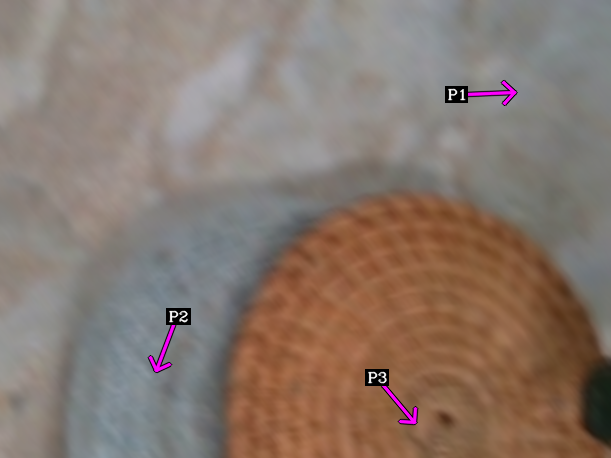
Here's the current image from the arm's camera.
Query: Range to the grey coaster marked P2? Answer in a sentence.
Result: In camera coordinates, the grey coaster marked P2 has a depth of 15.1 cm.
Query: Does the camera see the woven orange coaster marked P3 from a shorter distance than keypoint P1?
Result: yes
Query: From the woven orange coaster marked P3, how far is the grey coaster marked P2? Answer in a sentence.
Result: Taking depth into account, the woven orange coaster marked P3 and the grey coaster marked P2 are 6.1 cm apart.
